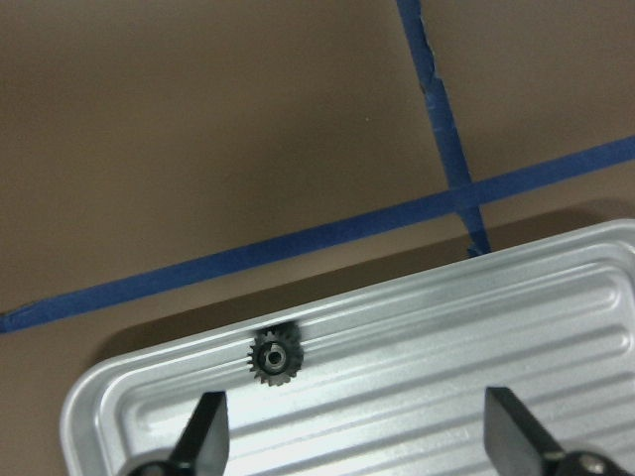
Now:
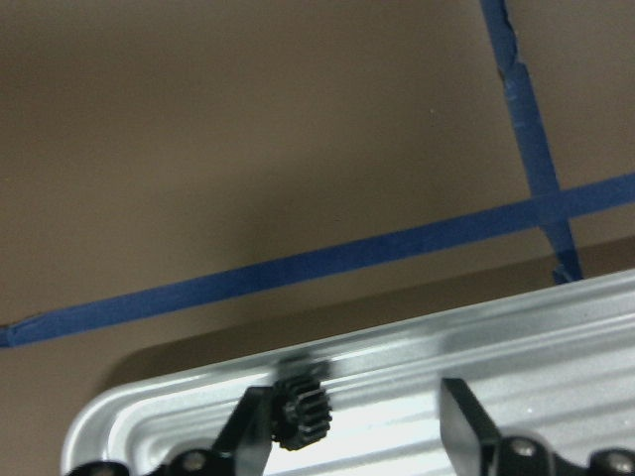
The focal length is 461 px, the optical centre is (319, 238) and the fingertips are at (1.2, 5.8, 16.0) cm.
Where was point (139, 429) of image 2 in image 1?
[126, 397]
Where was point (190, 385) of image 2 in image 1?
[171, 355]
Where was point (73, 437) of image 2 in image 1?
[69, 407]
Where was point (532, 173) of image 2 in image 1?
[449, 169]
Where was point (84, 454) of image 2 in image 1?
[79, 421]
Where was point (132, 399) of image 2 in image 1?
[119, 370]
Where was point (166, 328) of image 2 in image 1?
[147, 309]
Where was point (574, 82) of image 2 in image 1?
[481, 95]
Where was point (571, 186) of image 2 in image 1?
[481, 179]
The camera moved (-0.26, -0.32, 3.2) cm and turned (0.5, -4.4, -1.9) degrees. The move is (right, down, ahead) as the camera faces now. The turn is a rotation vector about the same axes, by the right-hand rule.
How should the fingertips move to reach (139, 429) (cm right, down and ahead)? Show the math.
In image 1: (126, 397)
Lens distortion: small
Without the rotation = (126, 397) rotated by (-0.5, 4.4, 1.9) degrees = (161, 391)
Shift in y = 391 - 429 = -38 px
Pixels from centre = 391 - 238 = 153 px
Depth = (focal length * move down - pixels from centre * move ahead) / shift = (461 * (-0.32) - 153 * 3.2) / (-38) = (-147.52 - 489.6) / (-38) = -637.12 / (-38) = 16.8 cm
Right of the camera = (x - centre x) * depth / focal length = (139 - 319) * 16.8 / 461 = -6.6 cm
Down from the camera = (y - centre y) * depth / focal length = (429 - 238) * 16.8 / 461 = 7.0 cm
Offset = (right, down, depth) - fingertips = (-6.6, 7.0, 16.8) - (1.2, 5.8, 16.0) = (-7.8, 1.2, 0.8) cm
Would the fingertips close on that exact spot? no
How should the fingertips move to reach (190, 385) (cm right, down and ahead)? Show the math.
In image 1: (171, 355)
Lens distortion: small
Without the rotation = (171, 355) rotated by (-0.5, 4.4, 1.9) degrees = (205, 352)
Shift in y = 352 - 385 = -33 px
Pixels from centre = 352 - 238 = 114 px
Depth = (focal length * move down - pixels from centre * move ahead) / shift = (461 * (-0.32) - 114 * 3.2) / (-33) = (-147.52 - 364.8) / (-33) = -512.32 / (-33) = 15.5 cm
Right of the camera = (x - centre x) * depth / focal length = (190 - 319) * 15.5 / 461 = -4.3 cm
Down from the camera = (y - centre y) * depth / focal length = (385 - 238) * 15.5 / 461 = 4.9 cm
Offset = (right, down, depth) - fingertips = (-4.3, 4.9, 15.5) - (1.2, 5.8, 16.0) = (-5.5, -0.9, -0.5) cm
Would the fingertips close on that exact spot? no
